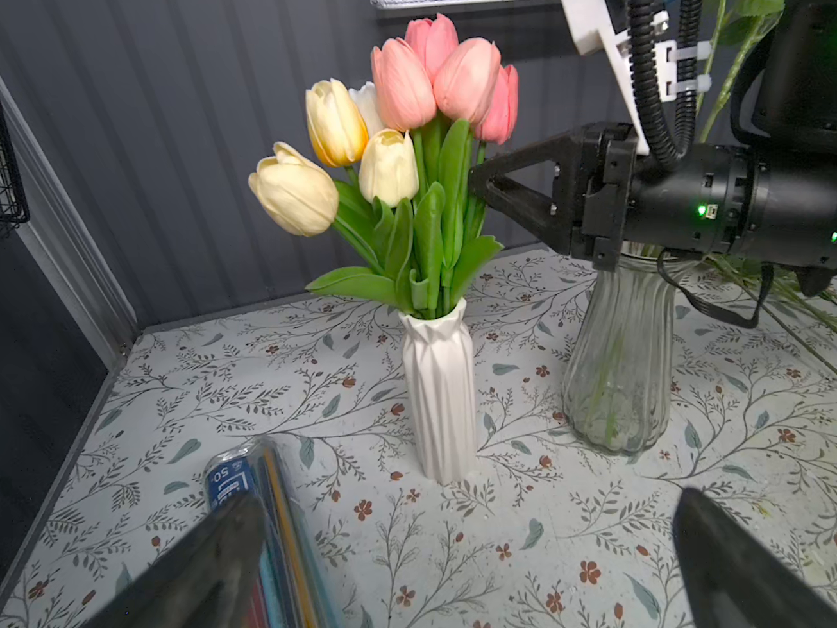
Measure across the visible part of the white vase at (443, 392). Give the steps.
True size ≈ 5.5 cm
Edge pixels: (409, 396), (476, 389)
Size in the image = √((476 - 409)² + (396 - 389)²) = 67 px
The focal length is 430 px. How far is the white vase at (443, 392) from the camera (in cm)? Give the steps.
Distance from the camera = focal length · true size / size in the image = 430 · 5.5 / 67 = 35.3 cm
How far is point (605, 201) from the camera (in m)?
0.22
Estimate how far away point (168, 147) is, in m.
0.52
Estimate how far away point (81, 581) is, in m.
0.35
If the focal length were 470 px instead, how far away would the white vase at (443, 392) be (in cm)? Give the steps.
Distance from the camera = focal length · true size / size in the image = 470 · 5.5 / 67 = 38.6 cm
